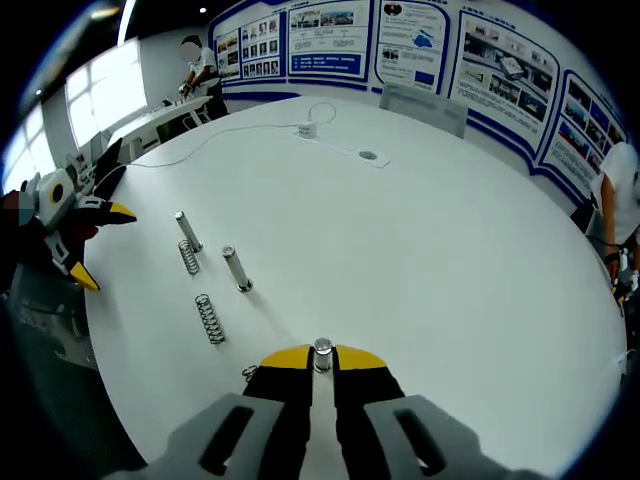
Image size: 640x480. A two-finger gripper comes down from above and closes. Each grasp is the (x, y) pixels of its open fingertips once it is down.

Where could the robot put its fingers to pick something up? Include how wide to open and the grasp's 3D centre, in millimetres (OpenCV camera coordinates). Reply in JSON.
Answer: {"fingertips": [[177, 240], [200, 226]], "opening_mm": 34, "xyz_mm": [-159, -16, 213]}

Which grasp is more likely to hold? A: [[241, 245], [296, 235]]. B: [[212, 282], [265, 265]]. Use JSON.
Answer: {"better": "B", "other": "misses"}

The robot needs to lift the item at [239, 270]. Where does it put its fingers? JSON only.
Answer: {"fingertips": [[238, 296], [241, 248]]}

